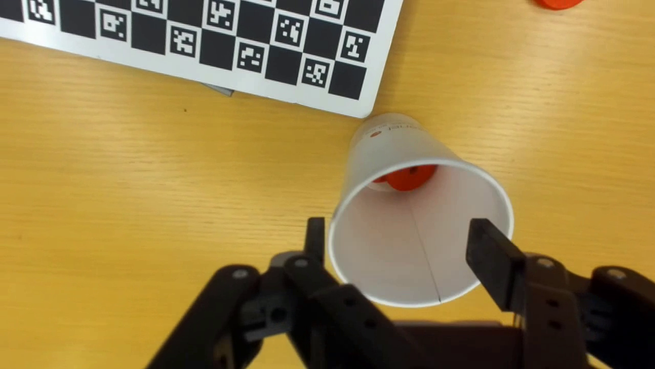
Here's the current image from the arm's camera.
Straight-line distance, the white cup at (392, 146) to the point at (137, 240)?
24.1 centimetres
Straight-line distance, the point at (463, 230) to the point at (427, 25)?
12.9 centimetres
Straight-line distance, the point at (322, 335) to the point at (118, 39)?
21.4 centimetres
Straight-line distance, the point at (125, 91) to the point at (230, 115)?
7.1 centimetres
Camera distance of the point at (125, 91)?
25.9 centimetres
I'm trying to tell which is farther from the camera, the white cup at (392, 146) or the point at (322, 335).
the white cup at (392, 146)
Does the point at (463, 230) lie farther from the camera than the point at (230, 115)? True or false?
false
